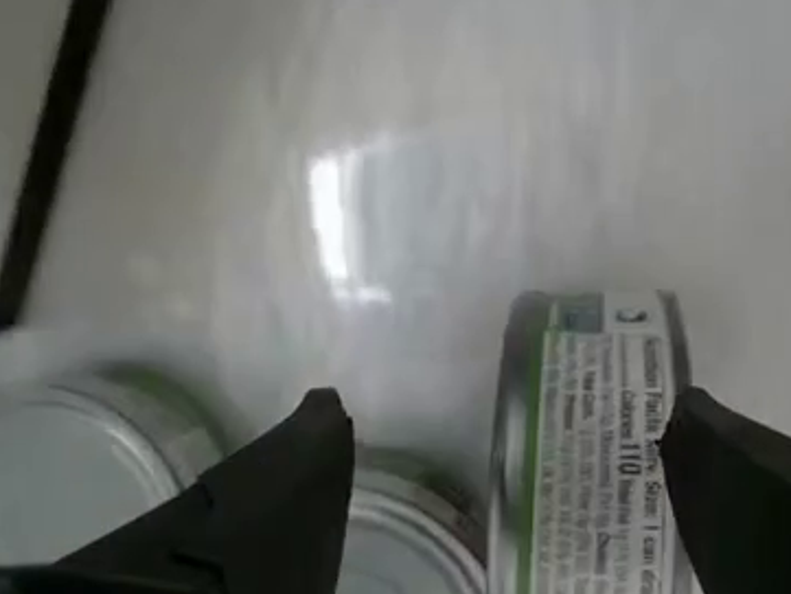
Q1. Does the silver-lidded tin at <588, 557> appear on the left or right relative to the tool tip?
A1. Right

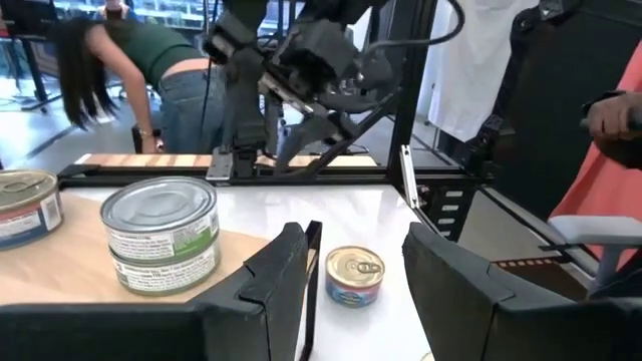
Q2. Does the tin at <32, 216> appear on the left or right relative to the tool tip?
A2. Left

